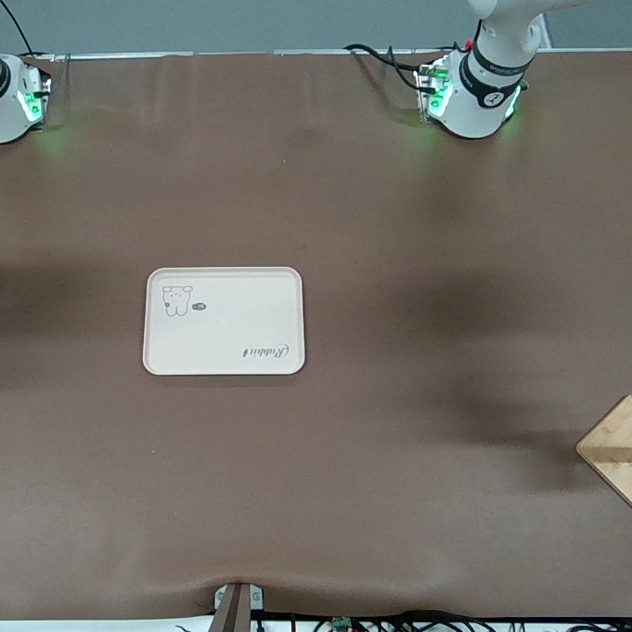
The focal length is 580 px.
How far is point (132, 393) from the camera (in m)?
1.082
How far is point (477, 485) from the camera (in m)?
1.008
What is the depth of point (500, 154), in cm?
124.5
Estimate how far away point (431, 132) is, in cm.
127.8
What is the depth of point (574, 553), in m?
0.971
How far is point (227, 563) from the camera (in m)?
0.959
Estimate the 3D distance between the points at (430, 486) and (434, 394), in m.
0.166
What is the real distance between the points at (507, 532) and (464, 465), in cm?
12.5
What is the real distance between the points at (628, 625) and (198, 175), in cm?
111.3
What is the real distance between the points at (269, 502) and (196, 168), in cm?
69.6
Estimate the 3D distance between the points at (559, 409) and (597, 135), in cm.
63.6
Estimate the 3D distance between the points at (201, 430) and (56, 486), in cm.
27.3
